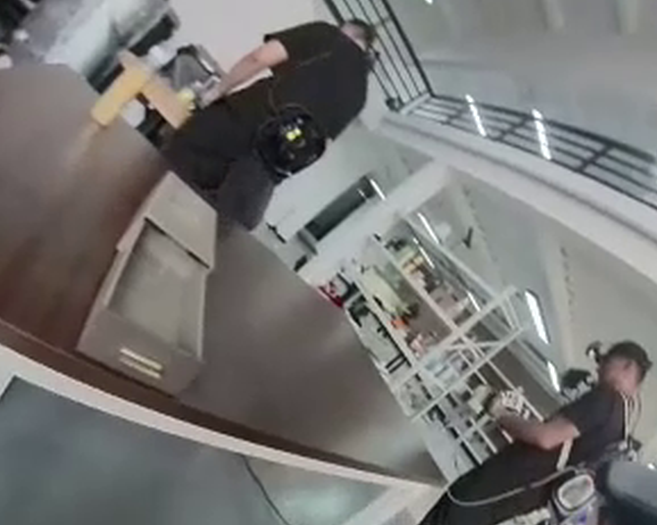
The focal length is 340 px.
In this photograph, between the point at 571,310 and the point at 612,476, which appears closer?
the point at 612,476

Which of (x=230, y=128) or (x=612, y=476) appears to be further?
(x=230, y=128)

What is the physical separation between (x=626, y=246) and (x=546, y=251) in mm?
1200

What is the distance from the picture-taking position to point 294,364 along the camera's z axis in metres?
0.646

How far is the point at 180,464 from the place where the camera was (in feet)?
3.781

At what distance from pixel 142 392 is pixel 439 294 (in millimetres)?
2713

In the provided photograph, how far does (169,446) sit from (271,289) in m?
0.811

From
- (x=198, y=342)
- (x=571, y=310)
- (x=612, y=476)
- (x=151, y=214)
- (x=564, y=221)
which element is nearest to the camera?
(x=612, y=476)

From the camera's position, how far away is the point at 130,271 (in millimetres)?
451

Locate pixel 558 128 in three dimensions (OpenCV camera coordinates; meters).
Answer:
(2.470, -1.727, 3.458)

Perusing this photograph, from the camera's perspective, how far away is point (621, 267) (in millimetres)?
1802

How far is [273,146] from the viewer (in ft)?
4.593

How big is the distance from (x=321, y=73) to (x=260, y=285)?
1.005m

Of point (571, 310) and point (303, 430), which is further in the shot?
point (571, 310)

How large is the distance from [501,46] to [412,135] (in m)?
3.001

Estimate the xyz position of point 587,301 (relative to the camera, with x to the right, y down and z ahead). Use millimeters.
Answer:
(2779, 280, 3062)

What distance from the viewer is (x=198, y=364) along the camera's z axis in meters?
0.348

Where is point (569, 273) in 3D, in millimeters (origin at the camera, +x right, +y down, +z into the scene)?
(2507, -8, 3108)

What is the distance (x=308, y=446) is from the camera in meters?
0.458

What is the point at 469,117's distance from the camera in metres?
4.972

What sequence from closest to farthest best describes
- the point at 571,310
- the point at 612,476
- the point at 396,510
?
the point at 612,476 < the point at 396,510 < the point at 571,310

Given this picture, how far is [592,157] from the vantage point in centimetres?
276.1

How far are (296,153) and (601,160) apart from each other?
118.62 inches
